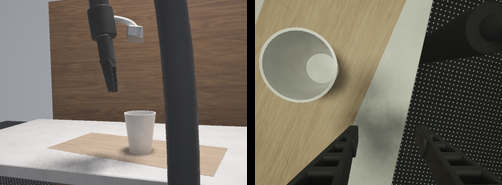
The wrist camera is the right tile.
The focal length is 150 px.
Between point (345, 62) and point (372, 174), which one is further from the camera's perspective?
point (372, 174)

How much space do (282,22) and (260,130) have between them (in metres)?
0.188

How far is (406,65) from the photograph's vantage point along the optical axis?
0.904 feet

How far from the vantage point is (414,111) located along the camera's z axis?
4.068 ft

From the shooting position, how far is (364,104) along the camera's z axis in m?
0.276

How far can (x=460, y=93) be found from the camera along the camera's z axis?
1267 millimetres

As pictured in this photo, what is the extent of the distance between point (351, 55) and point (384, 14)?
0.299 ft

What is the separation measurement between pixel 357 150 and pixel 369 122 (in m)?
0.057

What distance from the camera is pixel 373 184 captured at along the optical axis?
11.79 inches

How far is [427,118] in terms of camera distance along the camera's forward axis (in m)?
1.262

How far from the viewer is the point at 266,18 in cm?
23.8

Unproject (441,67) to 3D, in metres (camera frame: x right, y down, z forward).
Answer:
(0.511, -0.205, 1.218)

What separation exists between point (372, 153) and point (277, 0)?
30.9 cm

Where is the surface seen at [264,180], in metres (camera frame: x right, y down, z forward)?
(-0.207, 0.161, 0.272)

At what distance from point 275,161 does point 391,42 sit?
29.9 cm

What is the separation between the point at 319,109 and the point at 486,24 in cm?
31.6

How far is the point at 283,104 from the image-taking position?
0.848ft

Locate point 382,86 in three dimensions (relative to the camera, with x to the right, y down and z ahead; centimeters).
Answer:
(0.7, -1.0, 27.5)

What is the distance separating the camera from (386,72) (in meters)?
0.273
